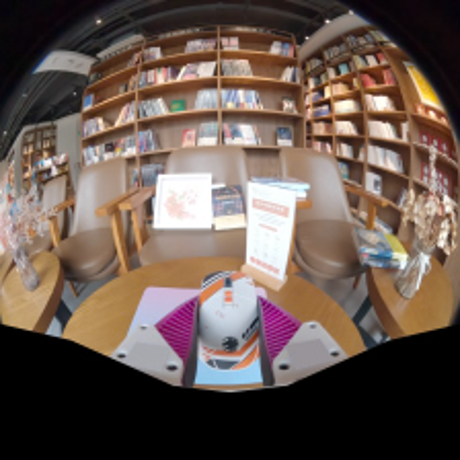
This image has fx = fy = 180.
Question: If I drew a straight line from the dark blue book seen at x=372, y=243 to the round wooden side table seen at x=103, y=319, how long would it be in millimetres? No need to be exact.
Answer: Approximately 736 mm.

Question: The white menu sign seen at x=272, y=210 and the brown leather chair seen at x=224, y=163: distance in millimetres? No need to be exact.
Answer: Estimated: 693 mm.

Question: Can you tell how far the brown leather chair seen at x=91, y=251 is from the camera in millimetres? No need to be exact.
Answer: Close to 648 mm.

